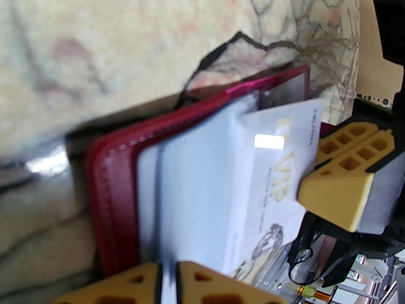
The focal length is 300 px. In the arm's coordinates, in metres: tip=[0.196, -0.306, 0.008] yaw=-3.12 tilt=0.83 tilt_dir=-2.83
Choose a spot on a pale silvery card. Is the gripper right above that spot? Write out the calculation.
Pale silvery card: at (268, 141)
Spot straight below the gripper: (145, 257)
Error right in the image ~ 0.058 m
Error up in the image ~ 0.031 m
Image right, in the arm's axes = (cos(yaw), sin(yaw)) = (cos(-3.12), sin(-3.12)) = (-1.000, -0.022)
Image up, in the arm's axes = (-sin(yaw), cos(yaw)) = (0.022, -1.000)
Move = error right * image right + error up * image up = 0.058 * (-1.000, -0.022) + 0.031 * (0.022, -1.000) = (-0.057, -0.032) m
Target = tip + move = (0.196, -0.306) + (-0.057, -0.032) = (0.139, -0.338) m
Length of the move = sqrt((-0.057)**2 + (-0.032)**2) = 0.065 m
Lined up (within 0.02 m)? 0.065 >= 0.02, so no
